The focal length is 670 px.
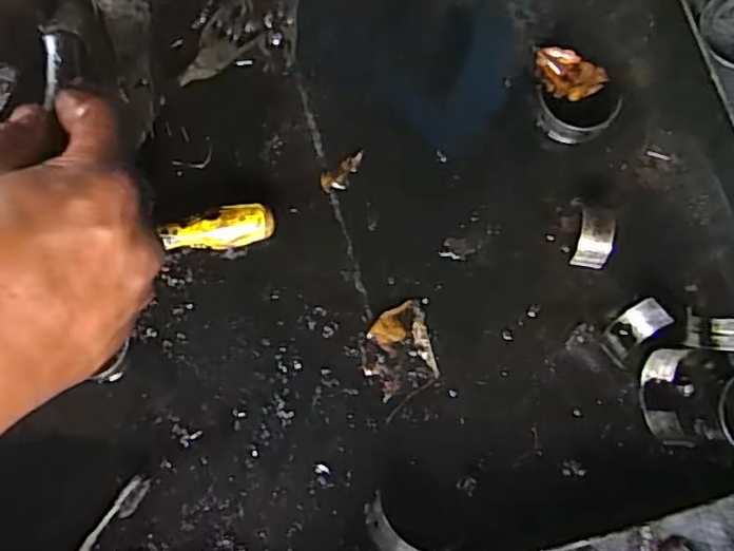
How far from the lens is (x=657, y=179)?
56.8cm

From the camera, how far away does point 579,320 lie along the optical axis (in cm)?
53.5

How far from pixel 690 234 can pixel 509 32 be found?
23.2 centimetres

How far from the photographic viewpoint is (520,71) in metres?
0.58

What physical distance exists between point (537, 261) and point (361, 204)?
151 mm

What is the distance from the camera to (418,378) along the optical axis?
20.63 inches

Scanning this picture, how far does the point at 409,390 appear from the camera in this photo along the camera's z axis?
1.716 ft

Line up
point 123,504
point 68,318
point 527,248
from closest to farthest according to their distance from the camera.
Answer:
point 68,318, point 123,504, point 527,248

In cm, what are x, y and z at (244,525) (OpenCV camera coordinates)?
(-9.1, 18.4, 49.5)

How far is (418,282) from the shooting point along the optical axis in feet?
1.76

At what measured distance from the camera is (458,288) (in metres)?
0.54

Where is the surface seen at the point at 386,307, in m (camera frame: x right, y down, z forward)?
(0.016, 0.026, 0.533)

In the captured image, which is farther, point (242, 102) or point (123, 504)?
point (242, 102)

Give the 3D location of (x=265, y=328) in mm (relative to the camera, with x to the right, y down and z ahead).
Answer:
(-80, 42, 528)

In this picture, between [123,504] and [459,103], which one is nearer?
[123,504]

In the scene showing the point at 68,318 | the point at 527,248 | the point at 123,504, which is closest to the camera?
the point at 68,318

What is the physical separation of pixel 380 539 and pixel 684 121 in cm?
42.6

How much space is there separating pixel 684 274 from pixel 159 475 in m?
0.44

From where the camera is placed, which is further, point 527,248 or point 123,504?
point 527,248

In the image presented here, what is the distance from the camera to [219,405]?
51.5 centimetres

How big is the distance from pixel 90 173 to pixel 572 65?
47.6 centimetres

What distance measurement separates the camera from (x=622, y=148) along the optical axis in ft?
1.88

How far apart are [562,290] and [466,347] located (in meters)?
0.09
